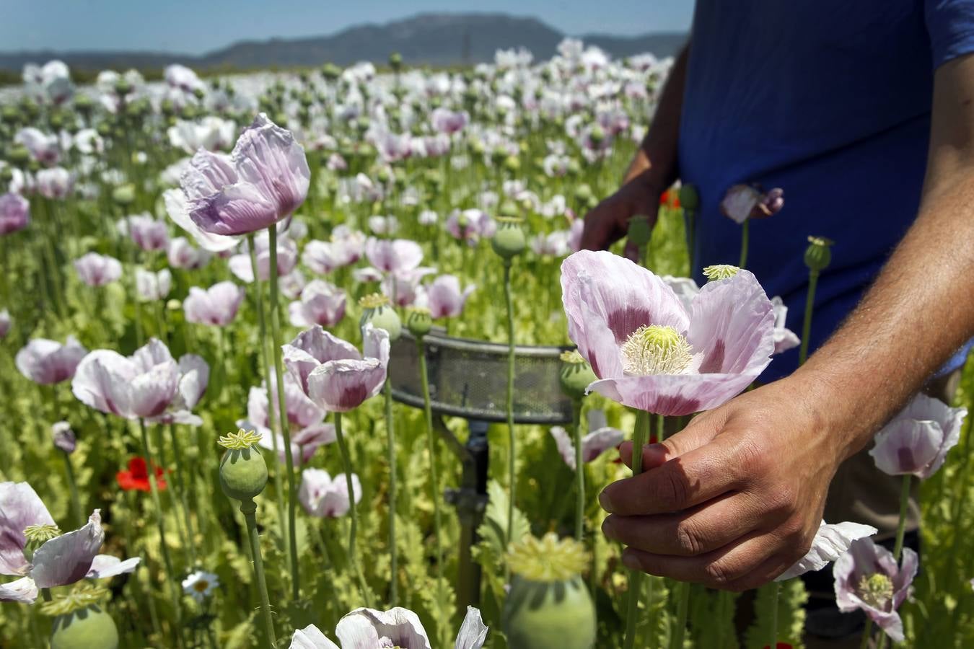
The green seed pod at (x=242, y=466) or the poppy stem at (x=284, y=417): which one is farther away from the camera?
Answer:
the poppy stem
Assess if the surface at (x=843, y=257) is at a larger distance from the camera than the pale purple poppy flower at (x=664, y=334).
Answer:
yes
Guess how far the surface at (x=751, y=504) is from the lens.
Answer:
roughly 56.2 centimeters
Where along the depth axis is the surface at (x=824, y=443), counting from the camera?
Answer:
roughly 60.0 centimeters
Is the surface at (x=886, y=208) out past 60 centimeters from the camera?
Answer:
yes
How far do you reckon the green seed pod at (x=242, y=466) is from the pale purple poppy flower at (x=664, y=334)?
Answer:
roughly 24.0 centimeters
